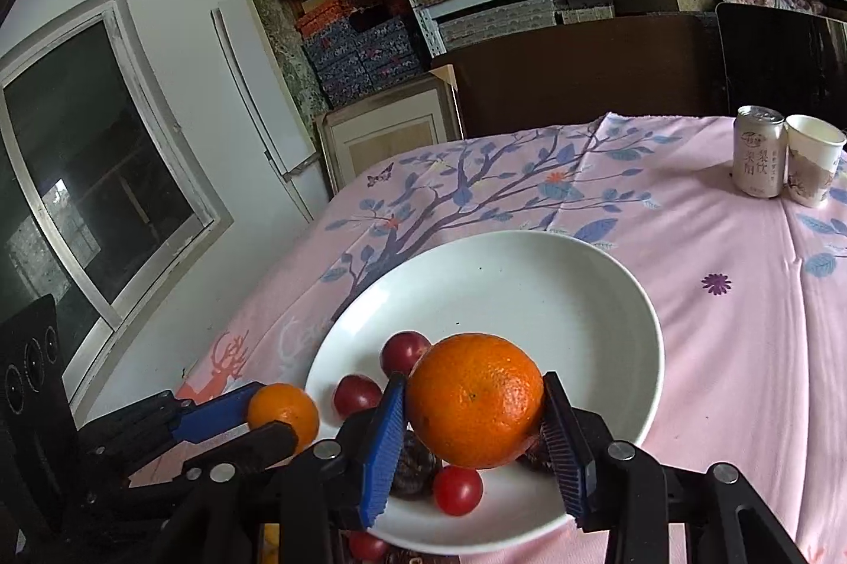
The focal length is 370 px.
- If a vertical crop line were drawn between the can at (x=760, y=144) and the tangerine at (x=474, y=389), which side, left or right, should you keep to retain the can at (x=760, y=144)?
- Right.
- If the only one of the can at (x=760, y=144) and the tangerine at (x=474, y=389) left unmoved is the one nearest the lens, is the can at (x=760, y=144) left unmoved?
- No.
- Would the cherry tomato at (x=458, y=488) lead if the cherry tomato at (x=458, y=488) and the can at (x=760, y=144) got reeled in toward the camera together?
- Yes.
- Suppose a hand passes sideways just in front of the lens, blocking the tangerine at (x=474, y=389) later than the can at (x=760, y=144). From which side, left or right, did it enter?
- Right.
